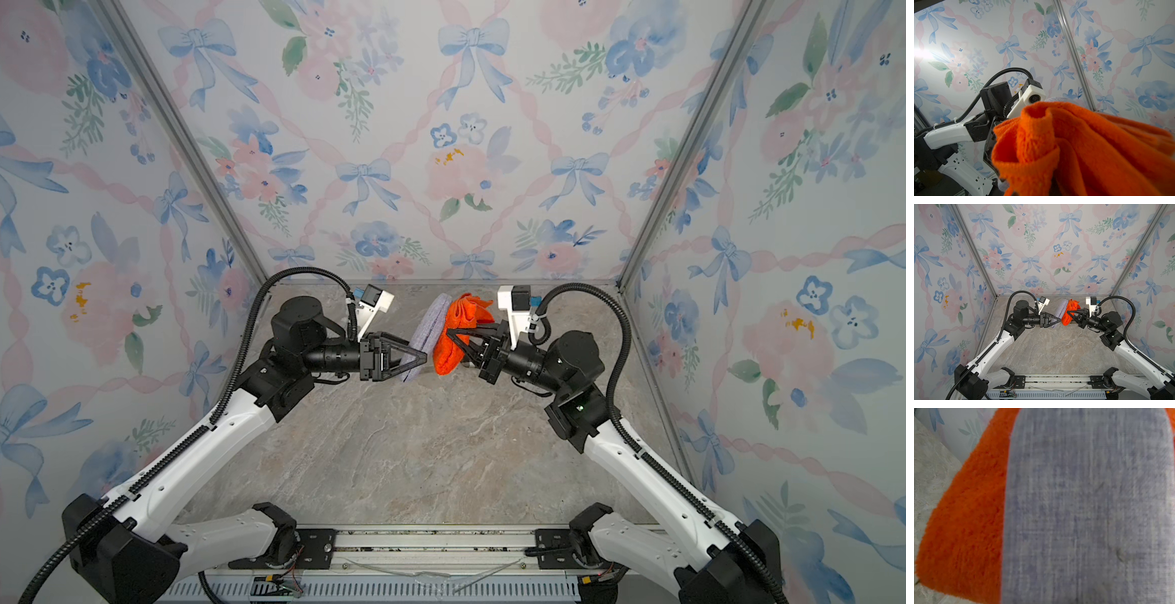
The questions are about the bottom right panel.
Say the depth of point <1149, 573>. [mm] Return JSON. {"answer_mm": 59}
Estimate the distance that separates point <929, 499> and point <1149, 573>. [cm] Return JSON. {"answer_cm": 60.0}
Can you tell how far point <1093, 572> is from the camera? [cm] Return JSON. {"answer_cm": 6.1}
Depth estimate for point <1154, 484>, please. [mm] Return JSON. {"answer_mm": 60}
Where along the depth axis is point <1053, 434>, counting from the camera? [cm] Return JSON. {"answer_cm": 7.0}
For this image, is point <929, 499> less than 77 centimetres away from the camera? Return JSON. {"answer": true}
